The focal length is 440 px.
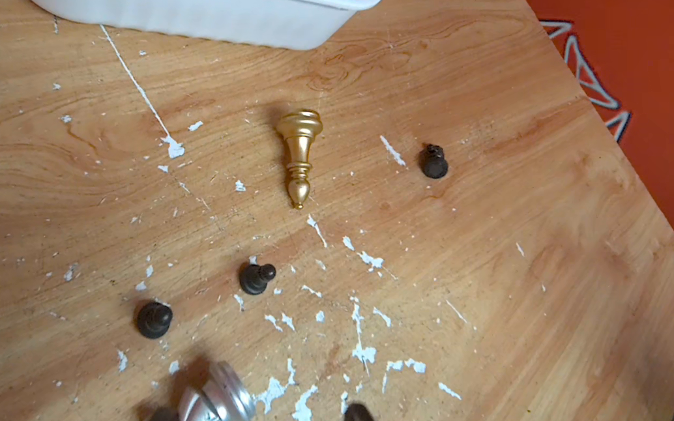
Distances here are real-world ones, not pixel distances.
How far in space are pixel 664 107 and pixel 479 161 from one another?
37.4 centimetres

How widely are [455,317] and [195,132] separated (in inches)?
8.38

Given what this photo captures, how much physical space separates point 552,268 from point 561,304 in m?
0.028

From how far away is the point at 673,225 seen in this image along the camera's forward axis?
675 millimetres

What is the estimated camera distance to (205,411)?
18.5cm

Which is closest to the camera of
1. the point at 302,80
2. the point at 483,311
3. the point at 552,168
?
the point at 302,80

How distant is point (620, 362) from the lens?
0.432 meters

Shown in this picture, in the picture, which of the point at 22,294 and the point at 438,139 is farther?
the point at 438,139

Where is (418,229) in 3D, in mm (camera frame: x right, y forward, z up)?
(56, 337, -11)

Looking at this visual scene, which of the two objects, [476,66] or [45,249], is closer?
[45,249]

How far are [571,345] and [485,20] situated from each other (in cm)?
32.5

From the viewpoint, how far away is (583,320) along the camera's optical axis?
421 mm

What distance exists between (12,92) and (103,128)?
4.6cm

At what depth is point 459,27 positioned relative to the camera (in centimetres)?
48.0

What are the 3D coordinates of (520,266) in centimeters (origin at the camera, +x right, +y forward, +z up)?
(14.4, 39.5, -4.0)

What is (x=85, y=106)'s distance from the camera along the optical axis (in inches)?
8.32

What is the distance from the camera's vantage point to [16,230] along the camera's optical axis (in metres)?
0.176

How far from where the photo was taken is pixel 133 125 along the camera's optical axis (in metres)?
0.225

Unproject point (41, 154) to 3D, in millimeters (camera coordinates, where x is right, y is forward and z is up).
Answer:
(-144, 191, 25)

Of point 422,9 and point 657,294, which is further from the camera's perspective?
point 657,294

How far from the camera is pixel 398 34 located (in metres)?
0.410

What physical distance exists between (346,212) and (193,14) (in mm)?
151

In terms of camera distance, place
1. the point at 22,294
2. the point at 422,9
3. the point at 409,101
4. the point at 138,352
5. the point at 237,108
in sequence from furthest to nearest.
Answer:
1. the point at 422,9
2. the point at 409,101
3. the point at 237,108
4. the point at 138,352
5. the point at 22,294
